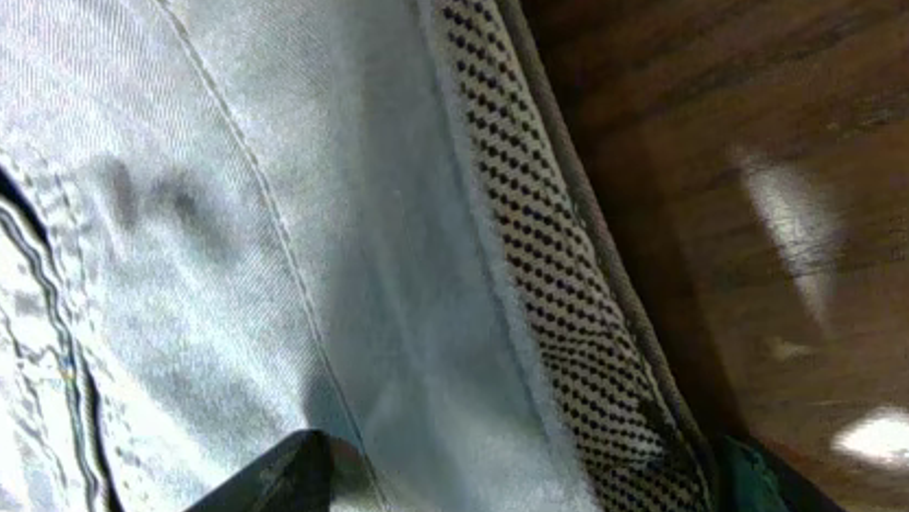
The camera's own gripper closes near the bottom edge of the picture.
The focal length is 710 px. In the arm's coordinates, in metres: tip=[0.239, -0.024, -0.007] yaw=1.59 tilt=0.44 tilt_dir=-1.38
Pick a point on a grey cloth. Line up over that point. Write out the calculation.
Grey cloth: at (138, 1)
Where the gripper would land: (531, 491)
Error right in the image ≈ -0.055 m
Error up in the image ≈ 0.058 m
Image right, in the arm's axes = (cos(yaw), sin(yaw)) = (cos(1.59), sin(1.59)) = (-0.019, 1.000)
Image up, in the arm's axes = (-sin(yaw), cos(yaw)) = (-1.000, -0.019)
Move = error right * image right + error up * image up = -0.055 * (-0.019, 1.000) + 0.058 * (-1.000, -0.019) = (-0.057, -0.056) m
Target = tip + move = (0.239, -0.024) + (-0.057, -0.056) = (0.182, -0.080) m
Distance to move = sqrt((-0.057)^2 + (-0.056)^2) = 0.080 m
Lined up before the move (within 0.02 m)? 0.080 >= 0.02, so no
